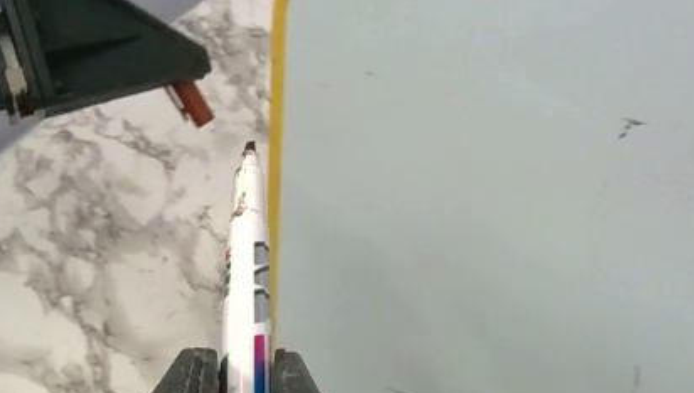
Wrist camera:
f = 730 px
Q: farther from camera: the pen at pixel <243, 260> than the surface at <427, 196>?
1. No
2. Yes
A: 1. No
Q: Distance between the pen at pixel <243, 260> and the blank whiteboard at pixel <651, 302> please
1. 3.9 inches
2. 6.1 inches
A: 2. 6.1 inches
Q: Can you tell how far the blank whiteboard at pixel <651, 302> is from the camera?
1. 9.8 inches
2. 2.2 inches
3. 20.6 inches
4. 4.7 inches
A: 1. 9.8 inches
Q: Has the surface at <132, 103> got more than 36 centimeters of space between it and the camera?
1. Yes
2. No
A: 1. Yes
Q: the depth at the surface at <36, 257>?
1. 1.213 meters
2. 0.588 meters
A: 2. 0.588 meters
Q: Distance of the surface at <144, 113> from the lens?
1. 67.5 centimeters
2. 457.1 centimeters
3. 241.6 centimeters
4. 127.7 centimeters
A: 1. 67.5 centimeters
